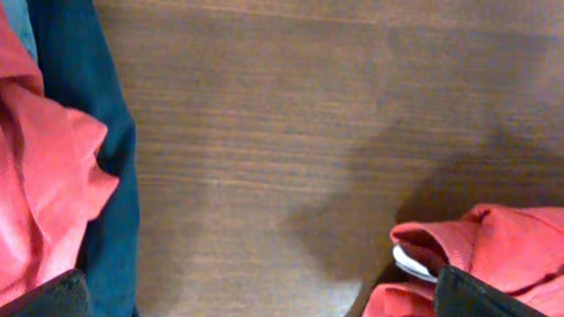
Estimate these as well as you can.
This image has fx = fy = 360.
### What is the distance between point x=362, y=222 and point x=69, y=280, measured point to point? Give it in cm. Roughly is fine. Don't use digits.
Eighteen centimetres.

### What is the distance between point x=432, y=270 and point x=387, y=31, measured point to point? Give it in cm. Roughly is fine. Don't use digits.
Fourteen centimetres.

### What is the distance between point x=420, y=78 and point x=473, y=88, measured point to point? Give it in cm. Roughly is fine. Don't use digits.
Four centimetres.

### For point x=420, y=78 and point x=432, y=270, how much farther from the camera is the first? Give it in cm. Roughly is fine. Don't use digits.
Three centimetres.

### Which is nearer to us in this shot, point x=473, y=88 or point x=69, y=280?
Point x=69, y=280.

